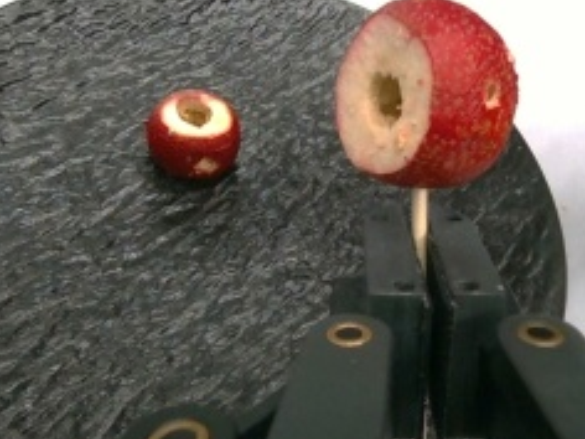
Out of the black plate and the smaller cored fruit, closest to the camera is the black plate.
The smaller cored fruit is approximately 27 mm in width.
